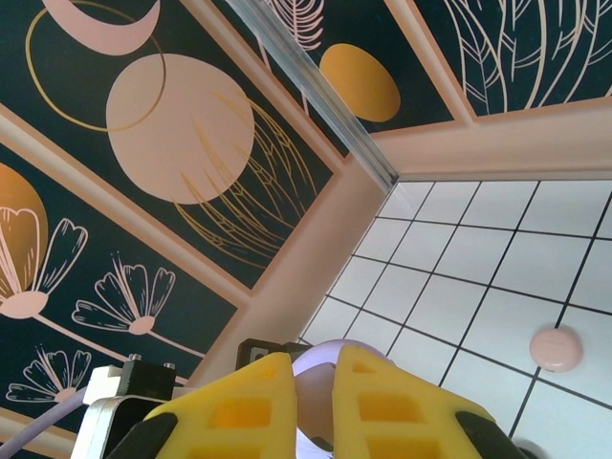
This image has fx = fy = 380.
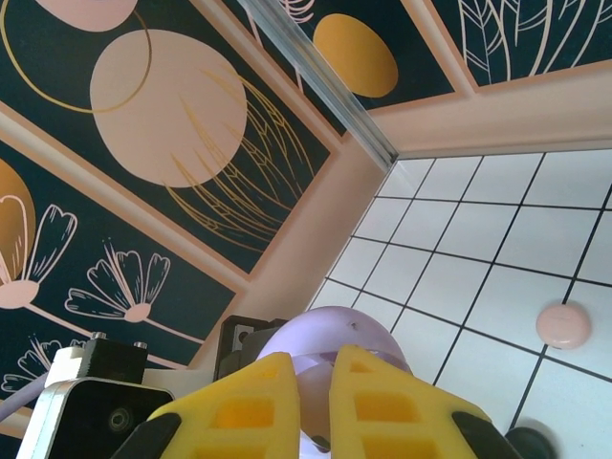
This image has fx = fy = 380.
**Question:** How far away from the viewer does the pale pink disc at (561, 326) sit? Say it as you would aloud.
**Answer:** Four hundred two millimetres

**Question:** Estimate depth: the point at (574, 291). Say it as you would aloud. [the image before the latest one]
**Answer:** Four hundred sixty-one millimetres

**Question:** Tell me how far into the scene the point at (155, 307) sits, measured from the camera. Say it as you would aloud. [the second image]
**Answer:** Six hundred forty-seven millimetres

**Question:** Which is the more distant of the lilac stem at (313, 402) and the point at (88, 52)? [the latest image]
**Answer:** The point at (88, 52)

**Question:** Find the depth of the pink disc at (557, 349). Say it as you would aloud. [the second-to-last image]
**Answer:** Four hundred nineteen millimetres

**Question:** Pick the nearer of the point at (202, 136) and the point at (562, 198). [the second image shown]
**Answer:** The point at (562, 198)

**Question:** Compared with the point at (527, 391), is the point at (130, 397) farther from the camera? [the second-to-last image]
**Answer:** No

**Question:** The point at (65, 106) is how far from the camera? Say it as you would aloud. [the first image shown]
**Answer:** Five hundred fifty-one millimetres

